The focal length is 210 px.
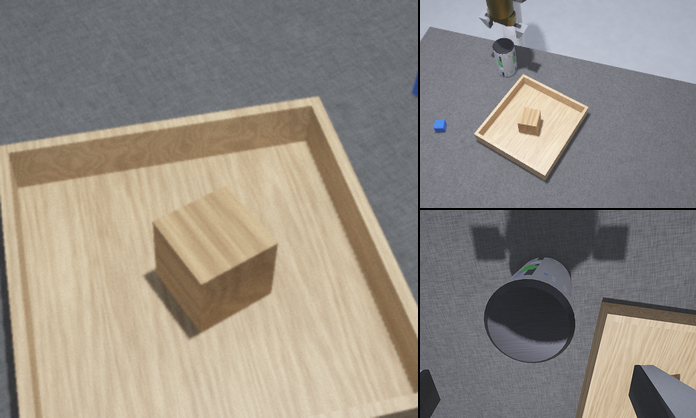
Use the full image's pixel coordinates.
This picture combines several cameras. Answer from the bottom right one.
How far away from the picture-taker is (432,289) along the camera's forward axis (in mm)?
266

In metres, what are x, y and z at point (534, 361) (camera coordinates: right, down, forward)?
(-0.018, 0.036, 0.156)

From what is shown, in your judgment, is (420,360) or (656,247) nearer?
(656,247)

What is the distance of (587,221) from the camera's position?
0.230 metres

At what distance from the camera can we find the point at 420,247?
0.809 feet

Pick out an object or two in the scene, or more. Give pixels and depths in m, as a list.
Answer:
- can [533,312]: 0.141 m
- tray [632,352]: 0.288 m

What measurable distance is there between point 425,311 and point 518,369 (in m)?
0.149

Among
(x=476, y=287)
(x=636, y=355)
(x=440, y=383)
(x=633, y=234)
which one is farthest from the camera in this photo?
(x=440, y=383)

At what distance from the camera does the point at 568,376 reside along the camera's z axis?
1.021ft

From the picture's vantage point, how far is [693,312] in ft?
0.873

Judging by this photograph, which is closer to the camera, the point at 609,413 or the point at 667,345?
the point at 667,345

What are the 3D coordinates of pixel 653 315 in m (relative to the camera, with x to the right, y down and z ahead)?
(0.112, 0.002, 0.242)

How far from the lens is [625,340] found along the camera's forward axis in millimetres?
281

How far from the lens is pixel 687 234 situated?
0.232 m

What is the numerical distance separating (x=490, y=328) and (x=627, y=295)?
18.0cm

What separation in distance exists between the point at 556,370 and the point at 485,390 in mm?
120

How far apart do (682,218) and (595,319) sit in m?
0.148

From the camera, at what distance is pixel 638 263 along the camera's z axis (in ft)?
0.805
